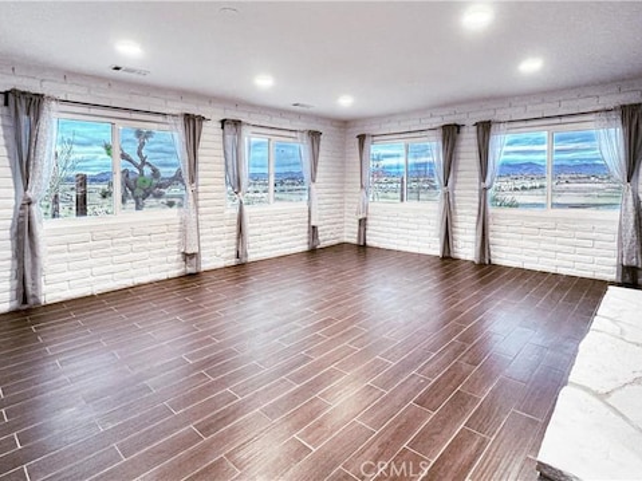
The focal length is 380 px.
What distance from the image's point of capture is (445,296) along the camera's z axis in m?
4.13

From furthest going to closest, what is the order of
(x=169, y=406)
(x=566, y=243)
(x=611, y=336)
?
(x=566, y=243) → (x=611, y=336) → (x=169, y=406)

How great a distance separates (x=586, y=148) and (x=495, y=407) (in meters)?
4.34

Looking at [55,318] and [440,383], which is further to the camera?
[55,318]

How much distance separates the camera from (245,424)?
79.1 inches

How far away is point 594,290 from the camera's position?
4269 millimetres

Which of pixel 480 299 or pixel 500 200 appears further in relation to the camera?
pixel 500 200

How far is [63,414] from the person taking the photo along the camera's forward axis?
2.13 metres

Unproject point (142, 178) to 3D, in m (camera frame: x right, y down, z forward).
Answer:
(-2.29, -0.80, 4.98)

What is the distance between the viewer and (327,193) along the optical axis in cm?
737

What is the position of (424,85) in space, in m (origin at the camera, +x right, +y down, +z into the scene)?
(1.29, -1.94, 4.69)

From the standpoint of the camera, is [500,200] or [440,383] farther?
[500,200]

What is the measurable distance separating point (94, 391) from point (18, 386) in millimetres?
512

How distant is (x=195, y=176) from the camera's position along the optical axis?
206 inches

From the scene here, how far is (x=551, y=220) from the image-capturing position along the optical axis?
16.9 ft

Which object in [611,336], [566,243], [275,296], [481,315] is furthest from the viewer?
[566,243]

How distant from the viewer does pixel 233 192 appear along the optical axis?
19.1 feet

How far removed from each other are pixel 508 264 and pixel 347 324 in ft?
11.1

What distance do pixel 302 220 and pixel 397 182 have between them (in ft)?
6.23

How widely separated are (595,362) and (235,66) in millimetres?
4009

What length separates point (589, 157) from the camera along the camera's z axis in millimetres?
4893

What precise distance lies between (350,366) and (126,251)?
3.42 meters

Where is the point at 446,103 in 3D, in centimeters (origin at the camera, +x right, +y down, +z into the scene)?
(195, -211, 580)
